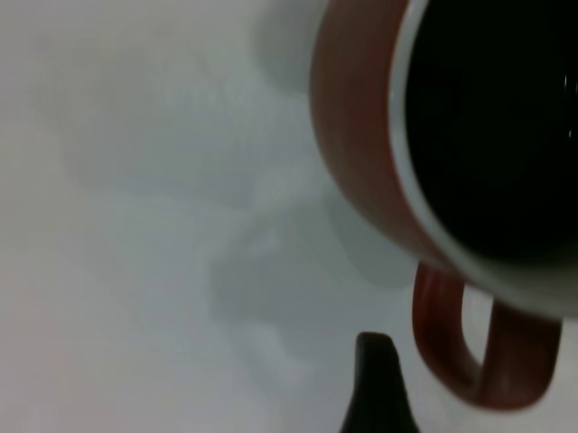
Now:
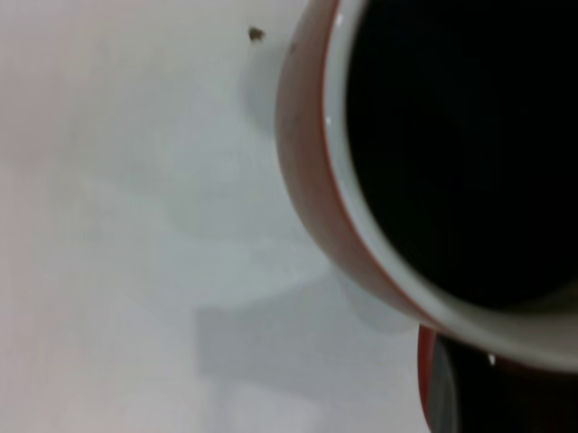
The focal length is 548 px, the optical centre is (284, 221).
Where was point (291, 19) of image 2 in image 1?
out of view
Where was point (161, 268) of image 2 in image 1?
out of view
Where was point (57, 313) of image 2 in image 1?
out of view
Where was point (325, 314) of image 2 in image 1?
out of view
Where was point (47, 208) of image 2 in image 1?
out of view
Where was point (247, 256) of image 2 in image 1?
out of view
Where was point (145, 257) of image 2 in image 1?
out of view
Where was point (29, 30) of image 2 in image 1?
out of view
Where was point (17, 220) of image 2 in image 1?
out of view
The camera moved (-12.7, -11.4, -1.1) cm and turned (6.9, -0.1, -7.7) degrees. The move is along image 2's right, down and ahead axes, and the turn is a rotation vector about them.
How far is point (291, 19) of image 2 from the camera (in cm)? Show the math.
Match in image 1: out of view, so can't triangulate
Estimated depth ~ 16.6 cm
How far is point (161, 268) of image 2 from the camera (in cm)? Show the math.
Match in image 1: out of view, so can't triangulate
Estimated depth ~ 17.5 cm
